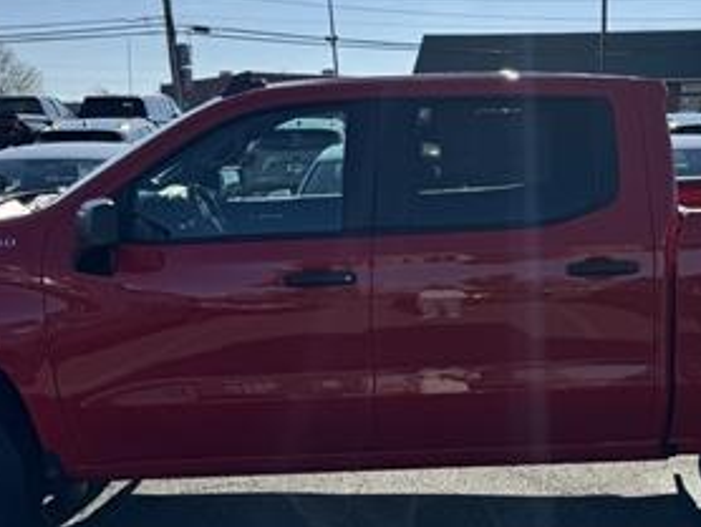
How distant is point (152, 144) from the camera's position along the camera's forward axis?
4.39 m

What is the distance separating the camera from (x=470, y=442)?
4346 millimetres

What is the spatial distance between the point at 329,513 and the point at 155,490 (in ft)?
3.39

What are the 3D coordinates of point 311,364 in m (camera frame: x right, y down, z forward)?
(-0.15, 0.39, 4.24)

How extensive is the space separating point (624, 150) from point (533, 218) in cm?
46

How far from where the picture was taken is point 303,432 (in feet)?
14.2

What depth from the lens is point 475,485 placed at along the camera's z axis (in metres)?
5.53

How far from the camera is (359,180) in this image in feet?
14.1

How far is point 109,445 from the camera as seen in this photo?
4402 millimetres

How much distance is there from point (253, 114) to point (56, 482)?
1.83m

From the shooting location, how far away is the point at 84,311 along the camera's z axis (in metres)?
4.28

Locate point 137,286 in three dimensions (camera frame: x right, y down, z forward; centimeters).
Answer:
(-80, 9, 425)

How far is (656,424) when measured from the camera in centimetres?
429

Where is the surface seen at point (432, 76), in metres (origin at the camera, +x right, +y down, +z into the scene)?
(0.34, -0.75, 4.46)

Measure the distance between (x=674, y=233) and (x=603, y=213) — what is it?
0.29 meters

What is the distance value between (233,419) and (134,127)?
553 inches

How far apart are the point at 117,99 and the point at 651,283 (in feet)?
70.3

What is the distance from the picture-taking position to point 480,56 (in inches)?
1806
